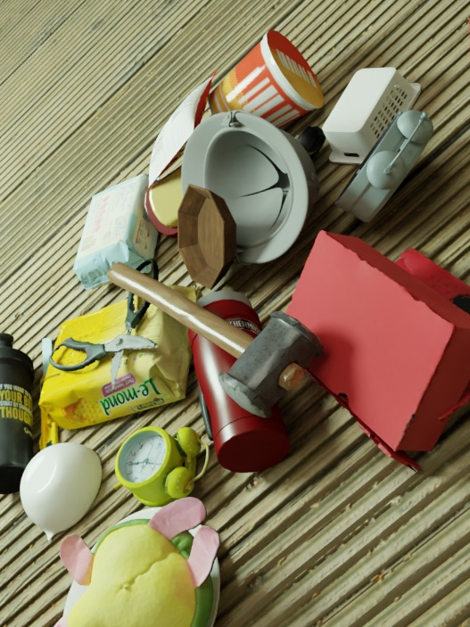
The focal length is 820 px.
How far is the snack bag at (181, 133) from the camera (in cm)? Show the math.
Edges: (203, 82), (152, 185)
True size ≈ 16.3 cm
Apparent size = √((203 - 152)² + (185 - 82)²) = 115 px
Depth = focal length × true size / apparent size = 820 × 16.3 / 115 = 116.2 cm
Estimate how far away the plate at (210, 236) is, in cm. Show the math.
Edges: (206, 188), (206, 288)
True size ≈ 12.4 cm
Apparent size = 288 - 188 = 100 px
Depth = focal length × true size / apparent size = 820 × 12.4 / 100 = 101.7 cm
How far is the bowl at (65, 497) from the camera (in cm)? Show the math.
Edges: (26, 515), (96, 452)
True size ≈ 11.6 cm
Apparent size = √((96 - 26)² + (515 - 452)²) = 94 px
Depth = focal length × true size / apparent size = 820 × 11.6 / 94 = 101.2 cm
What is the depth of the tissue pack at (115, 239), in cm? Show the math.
Edges: (145, 175), (85, 289)
True size ≈ 19.2 cm
Apparent size = √((145 - 85)² + (289 - 175)²) = 129 px
Depth = focal length × true size / apparent size = 820 × 19.2 / 129 = 122.0 cm
